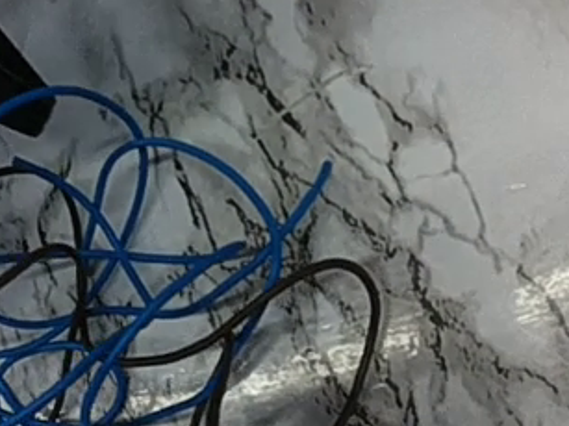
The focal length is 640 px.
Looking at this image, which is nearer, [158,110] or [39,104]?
[39,104]

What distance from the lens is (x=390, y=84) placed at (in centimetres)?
13.4

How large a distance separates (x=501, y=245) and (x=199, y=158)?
2.62 inches

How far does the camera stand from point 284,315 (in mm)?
134

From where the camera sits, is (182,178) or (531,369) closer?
(531,369)

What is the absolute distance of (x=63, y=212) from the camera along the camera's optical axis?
5.99 inches

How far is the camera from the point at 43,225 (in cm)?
15.3

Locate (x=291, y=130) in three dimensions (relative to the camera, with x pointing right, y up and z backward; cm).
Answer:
(0.2, 1.8, -13.9)

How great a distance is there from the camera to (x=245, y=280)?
0.137 metres

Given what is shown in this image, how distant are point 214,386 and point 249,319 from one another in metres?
0.016

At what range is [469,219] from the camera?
126 mm

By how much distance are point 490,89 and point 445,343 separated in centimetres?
5.3

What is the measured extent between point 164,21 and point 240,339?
0.080 meters

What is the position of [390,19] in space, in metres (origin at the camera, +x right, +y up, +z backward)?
(0.024, 0.042, -0.136)

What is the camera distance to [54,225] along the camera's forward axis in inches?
6.01

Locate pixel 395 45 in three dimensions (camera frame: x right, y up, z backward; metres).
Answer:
(0.025, 0.036, -0.135)

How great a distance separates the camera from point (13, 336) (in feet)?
0.495

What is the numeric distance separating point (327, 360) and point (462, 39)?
0.073 m

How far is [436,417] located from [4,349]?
0.347 feet

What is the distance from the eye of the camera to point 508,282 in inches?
4.80
